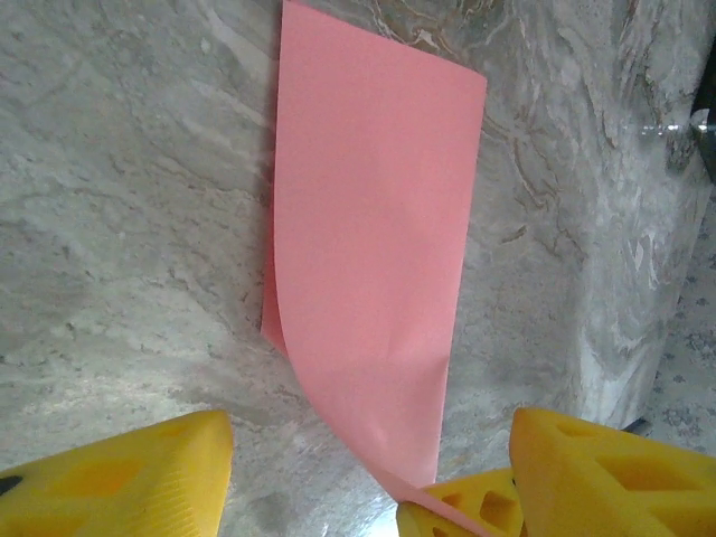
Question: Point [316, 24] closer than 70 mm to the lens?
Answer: no

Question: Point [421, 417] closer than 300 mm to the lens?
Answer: yes

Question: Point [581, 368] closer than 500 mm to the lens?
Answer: yes

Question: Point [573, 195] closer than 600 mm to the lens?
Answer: yes

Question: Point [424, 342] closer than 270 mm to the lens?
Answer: yes

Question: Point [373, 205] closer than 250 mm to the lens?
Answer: yes

